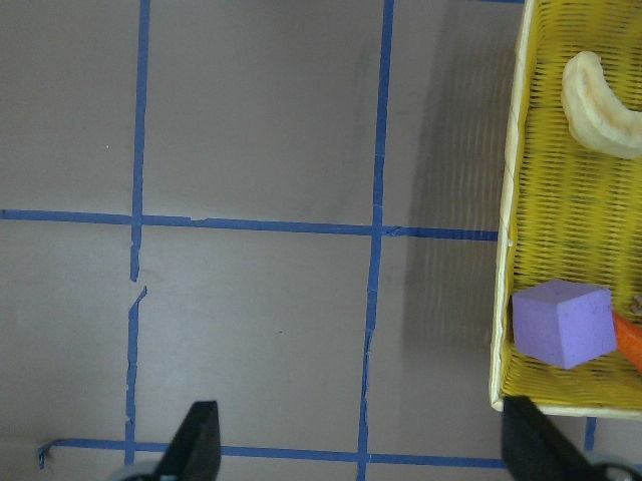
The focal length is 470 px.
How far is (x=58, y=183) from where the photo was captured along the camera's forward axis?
47.0 cm

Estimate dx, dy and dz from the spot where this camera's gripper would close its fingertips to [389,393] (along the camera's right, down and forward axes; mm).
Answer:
(57, 98, 319)

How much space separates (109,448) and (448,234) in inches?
16.34

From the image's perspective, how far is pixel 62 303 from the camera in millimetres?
477

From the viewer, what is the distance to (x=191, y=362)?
0.48 m

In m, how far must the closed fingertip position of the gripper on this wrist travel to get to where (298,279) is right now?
0.32

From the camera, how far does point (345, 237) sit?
471 millimetres

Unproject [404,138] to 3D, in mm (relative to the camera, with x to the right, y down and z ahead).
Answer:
(82, -104, 466)

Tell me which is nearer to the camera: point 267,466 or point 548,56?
point 548,56

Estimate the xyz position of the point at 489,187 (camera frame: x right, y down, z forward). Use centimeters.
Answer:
(16.8, -5.5, 46.8)

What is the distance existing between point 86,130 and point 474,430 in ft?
1.64

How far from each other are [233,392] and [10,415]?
236 millimetres

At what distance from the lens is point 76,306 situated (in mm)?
477

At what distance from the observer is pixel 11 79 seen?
1.524 feet

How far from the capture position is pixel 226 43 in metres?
0.46

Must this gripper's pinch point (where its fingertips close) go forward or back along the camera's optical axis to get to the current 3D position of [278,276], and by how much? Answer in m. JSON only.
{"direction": "forward", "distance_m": 0.313}

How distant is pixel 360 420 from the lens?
48.1 cm

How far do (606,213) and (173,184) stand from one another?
43.4cm

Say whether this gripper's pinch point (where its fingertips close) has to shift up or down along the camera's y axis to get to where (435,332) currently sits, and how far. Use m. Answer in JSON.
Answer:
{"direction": "down", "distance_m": 0.034}

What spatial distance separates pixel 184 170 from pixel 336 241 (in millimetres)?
169

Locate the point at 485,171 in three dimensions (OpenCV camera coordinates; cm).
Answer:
(16.3, -7.1, 46.7)

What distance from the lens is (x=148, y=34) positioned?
18.15 inches

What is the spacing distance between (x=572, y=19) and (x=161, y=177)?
42.7cm
